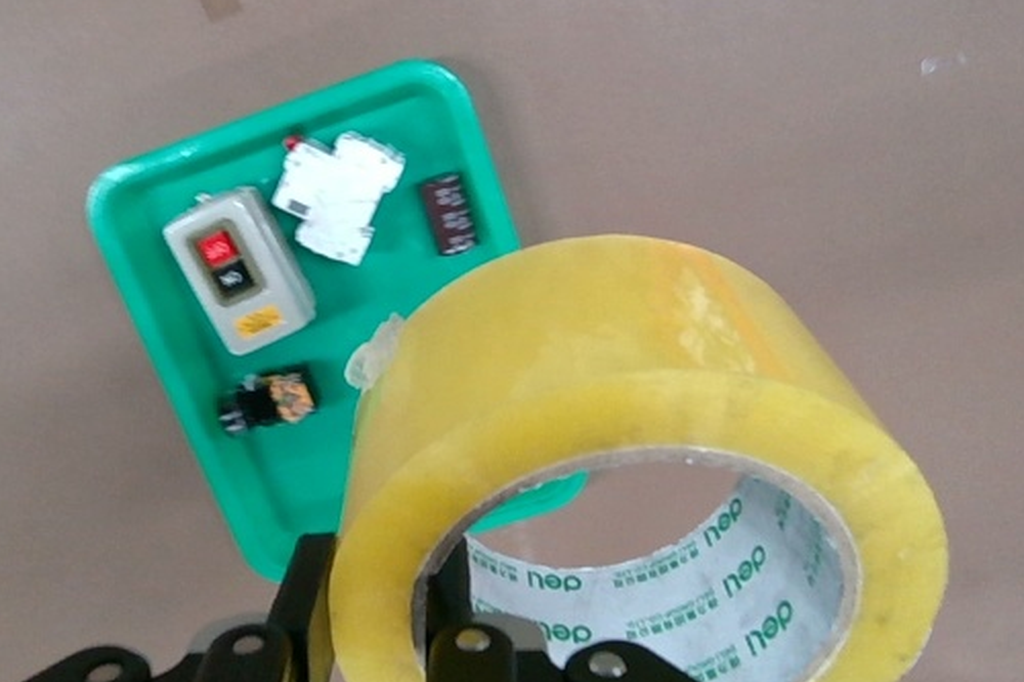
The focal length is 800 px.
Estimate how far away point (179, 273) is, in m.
0.555
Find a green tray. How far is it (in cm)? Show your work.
Position in the image: (273, 476)
Endpoints: (165, 387), (513, 226)
Span in pixels = √((513 - 165)² + (387 - 226)²) = 383 px
Physical span ≈ 26.3 cm
Depth = focal length × physical span / span in pixels = 800 × 26.3 / 383 = 54.9 cm
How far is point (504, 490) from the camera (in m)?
0.127
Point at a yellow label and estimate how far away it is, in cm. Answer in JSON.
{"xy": [254, 322], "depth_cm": 51.3}
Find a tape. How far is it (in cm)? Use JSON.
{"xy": [601, 351], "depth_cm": 12.4}
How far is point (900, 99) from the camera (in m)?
0.521
